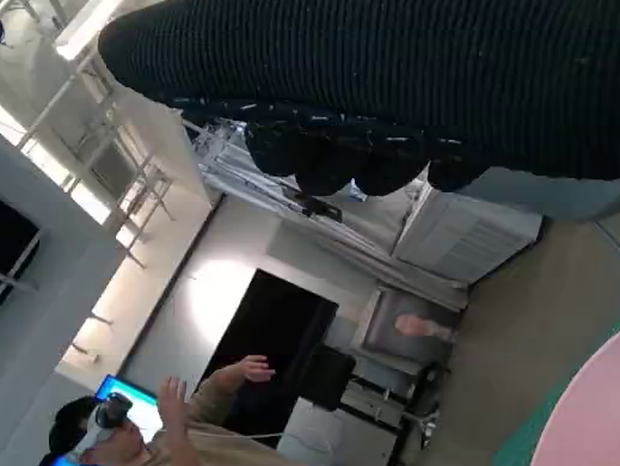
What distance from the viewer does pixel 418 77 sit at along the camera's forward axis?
0.075 metres

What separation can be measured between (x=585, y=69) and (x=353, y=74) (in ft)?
0.111

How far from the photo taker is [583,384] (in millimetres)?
277

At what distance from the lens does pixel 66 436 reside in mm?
1249

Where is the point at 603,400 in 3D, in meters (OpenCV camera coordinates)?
(0.170, 0.097, 0.270)

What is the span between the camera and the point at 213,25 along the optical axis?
0.087 metres

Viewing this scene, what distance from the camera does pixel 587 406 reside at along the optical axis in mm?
276

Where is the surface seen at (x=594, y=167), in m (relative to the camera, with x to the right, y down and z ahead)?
(0.042, -0.010, 0.070)

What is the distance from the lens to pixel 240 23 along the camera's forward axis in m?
0.085

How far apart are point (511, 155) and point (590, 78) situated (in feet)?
0.050

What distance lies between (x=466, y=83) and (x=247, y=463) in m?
1.292

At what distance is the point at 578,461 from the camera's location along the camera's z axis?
10.79 inches

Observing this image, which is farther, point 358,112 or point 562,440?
point 562,440

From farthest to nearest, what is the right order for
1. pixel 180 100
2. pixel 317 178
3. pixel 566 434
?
pixel 566 434
pixel 317 178
pixel 180 100

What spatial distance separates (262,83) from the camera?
85 millimetres

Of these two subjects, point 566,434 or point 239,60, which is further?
point 566,434

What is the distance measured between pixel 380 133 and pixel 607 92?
0.111 ft

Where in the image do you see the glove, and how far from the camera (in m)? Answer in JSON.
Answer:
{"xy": [444, 60], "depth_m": 0.073}
